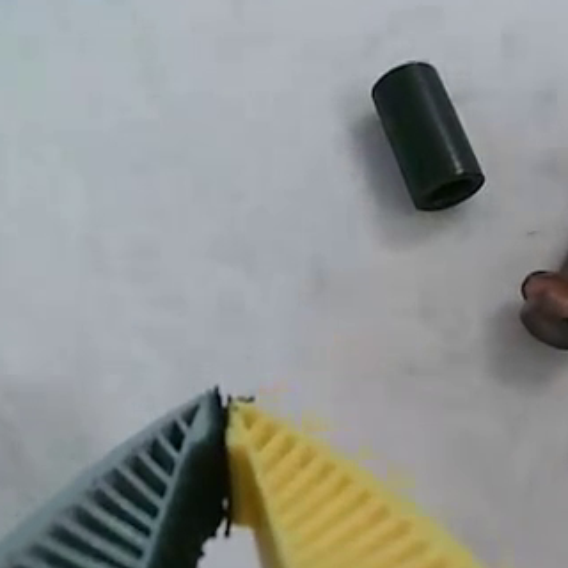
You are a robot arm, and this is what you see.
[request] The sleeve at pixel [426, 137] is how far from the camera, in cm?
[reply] 19 centimeters
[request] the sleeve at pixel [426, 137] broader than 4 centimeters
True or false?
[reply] false
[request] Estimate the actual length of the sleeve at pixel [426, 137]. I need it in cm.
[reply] 4 centimeters
